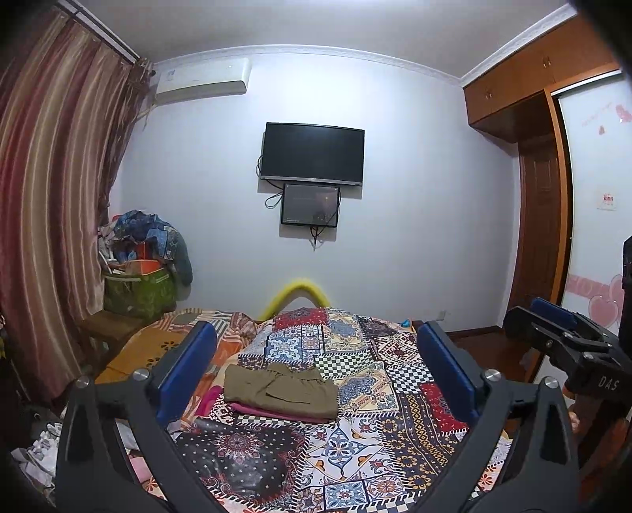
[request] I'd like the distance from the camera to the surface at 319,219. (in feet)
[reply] 5.5 ft
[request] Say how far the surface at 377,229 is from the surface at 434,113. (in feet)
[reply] 4.0 ft
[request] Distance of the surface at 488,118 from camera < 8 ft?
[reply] yes
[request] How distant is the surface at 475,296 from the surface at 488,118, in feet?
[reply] 5.5 ft
